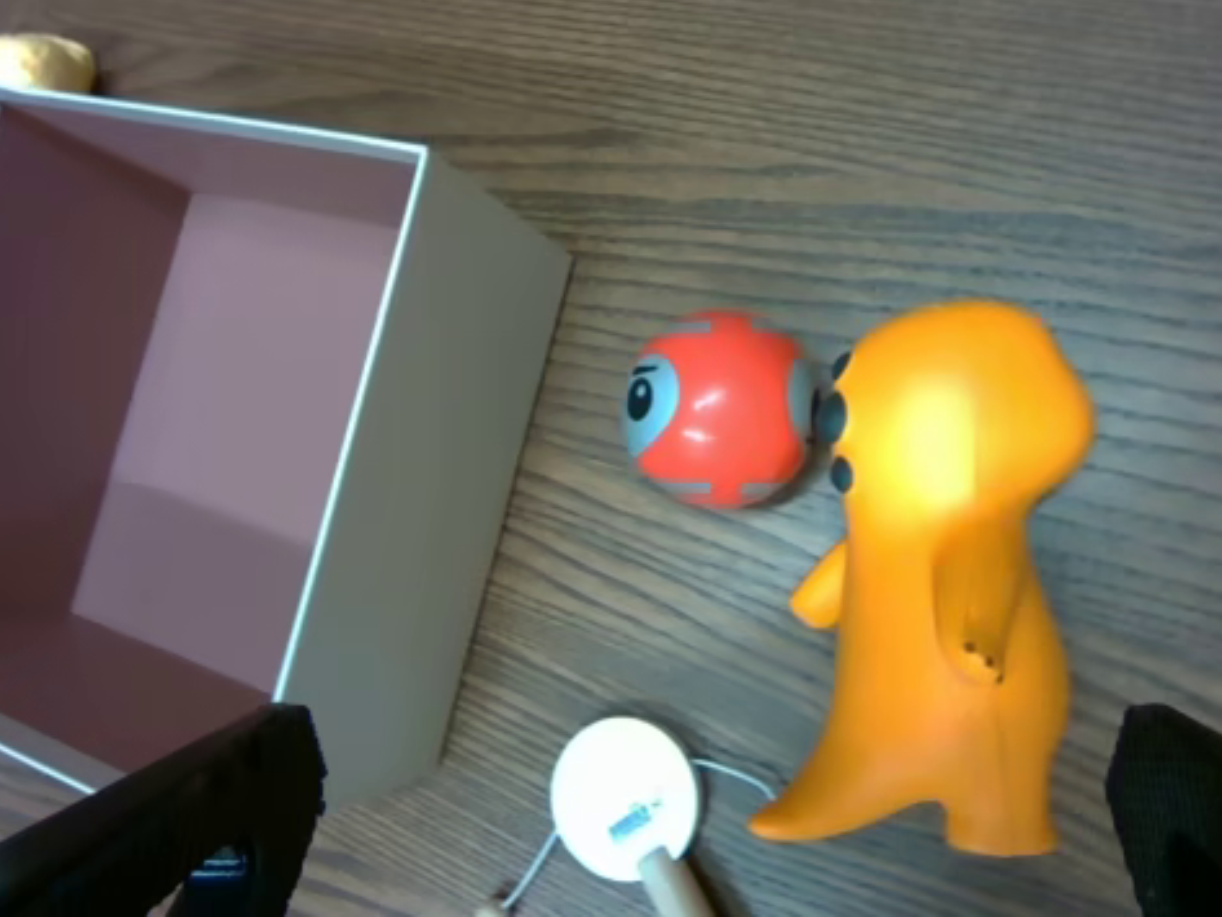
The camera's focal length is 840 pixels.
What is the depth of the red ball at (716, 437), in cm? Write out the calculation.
Actual size ≈ 5.5 cm
Edges: (716, 313), (716, 507)
Size in the image = 507 − 313 = 194 px
Distance from the camera = focal length × actual size ÷ size in the image = 840 × 5.5 ÷ 194 = 23.8 cm
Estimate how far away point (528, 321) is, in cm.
28.7
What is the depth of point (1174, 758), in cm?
8.2
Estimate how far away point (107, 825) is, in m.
0.065
